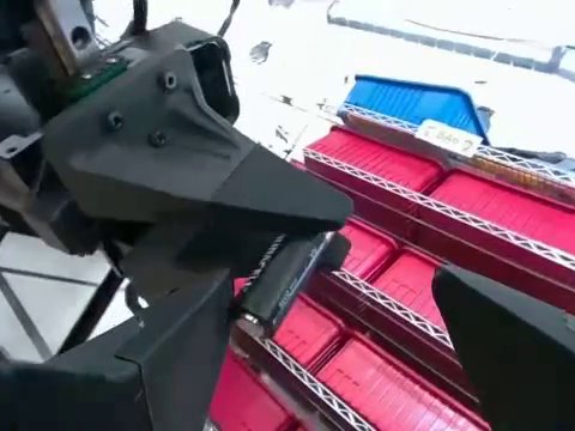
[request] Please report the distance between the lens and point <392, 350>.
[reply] 1.191 meters
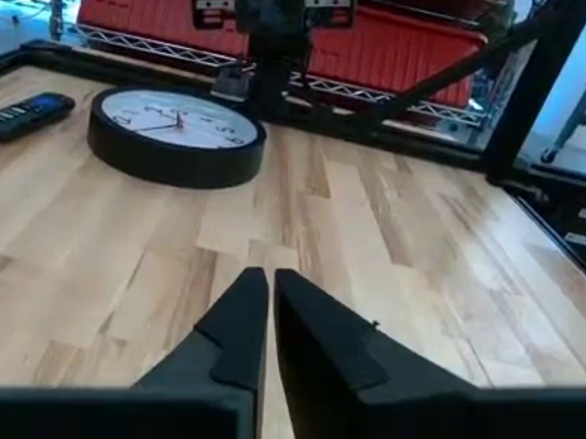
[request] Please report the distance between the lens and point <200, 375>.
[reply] 0.060 meters
